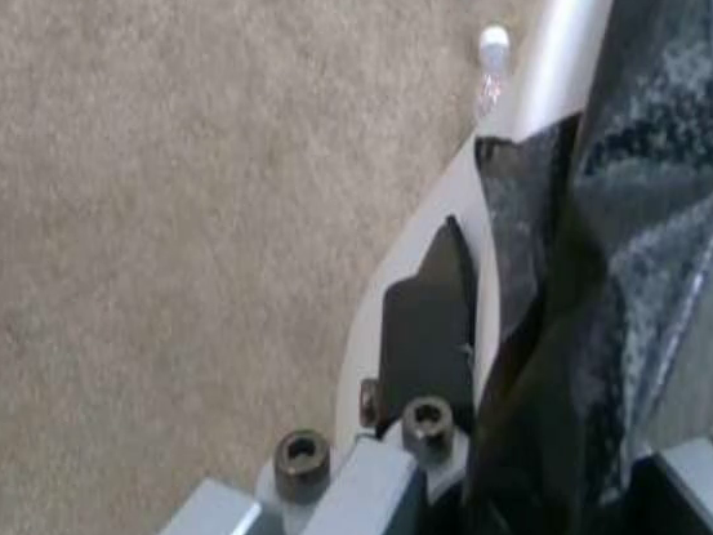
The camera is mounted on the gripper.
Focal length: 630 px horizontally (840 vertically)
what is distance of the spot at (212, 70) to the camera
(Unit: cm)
50.4
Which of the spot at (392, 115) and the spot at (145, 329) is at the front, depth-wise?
spot at (145, 329)
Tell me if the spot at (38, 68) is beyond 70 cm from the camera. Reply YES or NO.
NO
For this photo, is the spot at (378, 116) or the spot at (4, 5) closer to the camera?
spot at (4, 5)
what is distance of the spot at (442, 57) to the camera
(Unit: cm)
66.9
